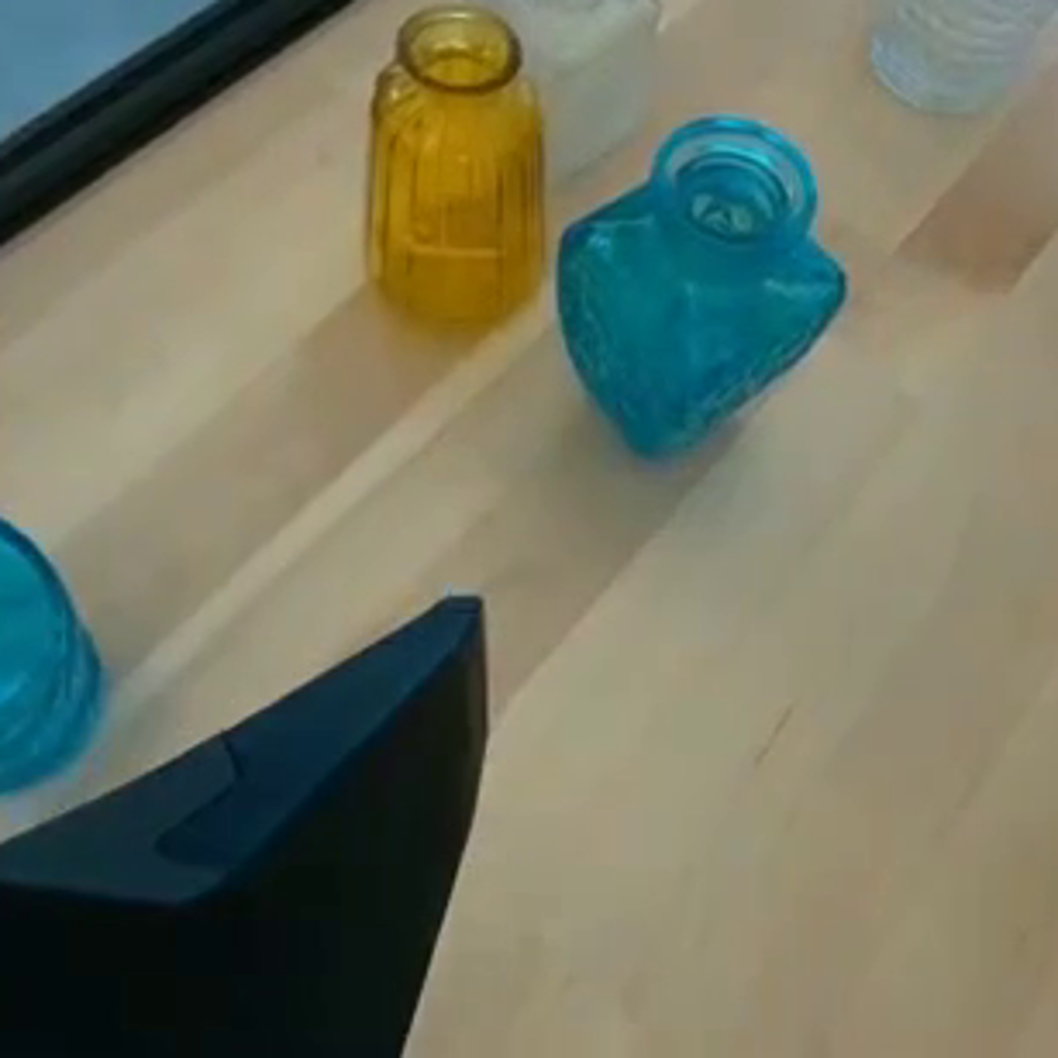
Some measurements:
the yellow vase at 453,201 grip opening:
5 cm
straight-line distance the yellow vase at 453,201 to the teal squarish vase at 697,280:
9 cm
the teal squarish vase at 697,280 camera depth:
32 cm
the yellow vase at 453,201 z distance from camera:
36 cm
